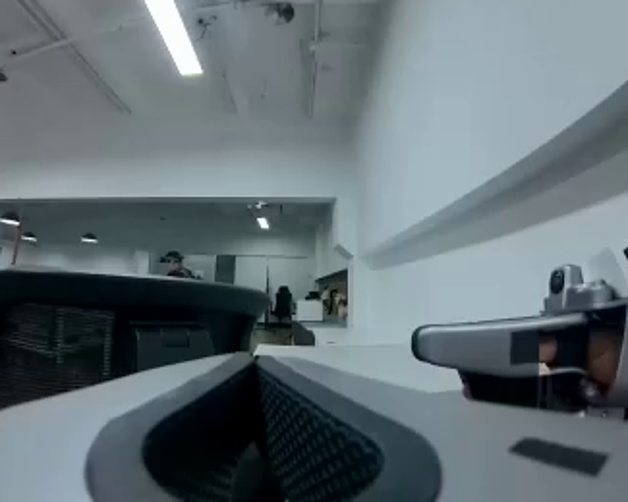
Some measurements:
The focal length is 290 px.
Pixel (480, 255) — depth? 121.7 centimeters.
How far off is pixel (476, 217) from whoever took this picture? 123.8 centimeters.
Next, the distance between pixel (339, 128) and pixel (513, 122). 277.1 centimeters.
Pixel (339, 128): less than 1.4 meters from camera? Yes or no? No.
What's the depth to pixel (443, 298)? 154.3 centimeters.
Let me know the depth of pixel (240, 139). 322.6 centimeters.
